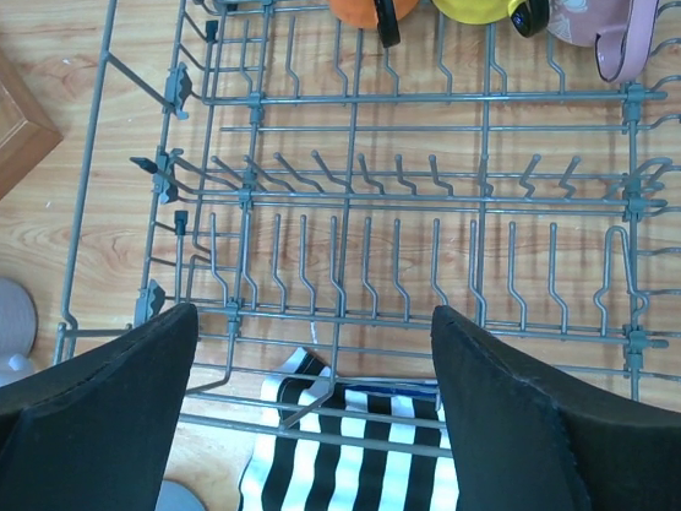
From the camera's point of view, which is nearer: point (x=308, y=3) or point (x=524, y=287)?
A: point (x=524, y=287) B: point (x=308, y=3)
A: point (x=524, y=287)
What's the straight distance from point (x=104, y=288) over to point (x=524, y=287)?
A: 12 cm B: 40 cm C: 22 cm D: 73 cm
B: 40 cm
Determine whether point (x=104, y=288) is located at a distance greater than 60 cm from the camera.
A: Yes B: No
B: No
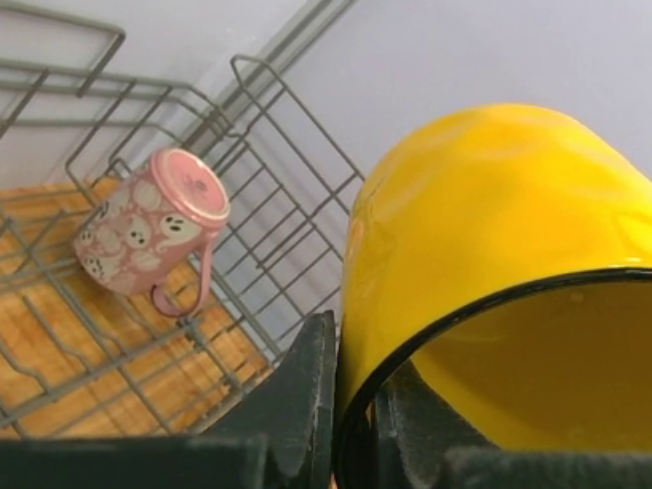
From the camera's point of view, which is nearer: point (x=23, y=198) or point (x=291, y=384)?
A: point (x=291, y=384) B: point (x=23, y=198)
A: point (x=291, y=384)
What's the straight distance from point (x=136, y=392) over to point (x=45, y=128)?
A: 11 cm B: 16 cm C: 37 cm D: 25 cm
D: 25 cm
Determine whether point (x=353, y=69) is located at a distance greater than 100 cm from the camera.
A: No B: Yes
A: No
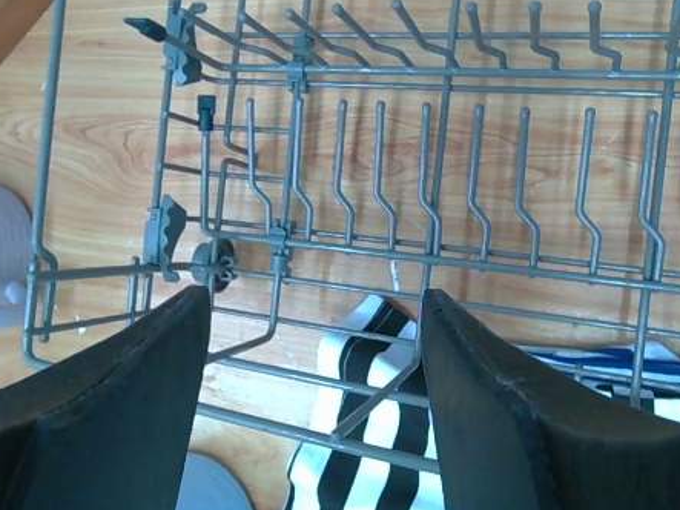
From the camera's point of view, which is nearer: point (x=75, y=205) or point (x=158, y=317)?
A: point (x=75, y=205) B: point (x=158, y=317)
B: point (x=158, y=317)
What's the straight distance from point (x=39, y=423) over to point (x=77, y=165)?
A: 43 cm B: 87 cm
A: 43 cm
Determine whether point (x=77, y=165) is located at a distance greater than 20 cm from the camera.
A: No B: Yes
B: Yes
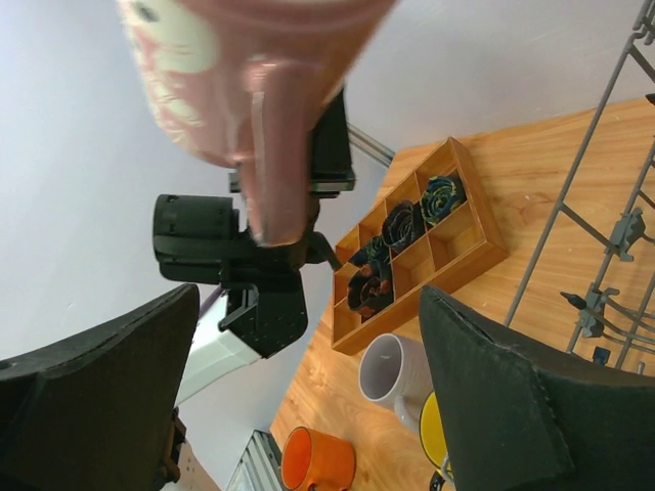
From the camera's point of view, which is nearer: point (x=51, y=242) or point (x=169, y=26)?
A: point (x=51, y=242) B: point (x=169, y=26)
B: point (x=169, y=26)
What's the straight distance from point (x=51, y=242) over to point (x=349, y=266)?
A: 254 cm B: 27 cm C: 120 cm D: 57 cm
D: 57 cm
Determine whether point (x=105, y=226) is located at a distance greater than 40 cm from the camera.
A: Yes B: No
A: Yes
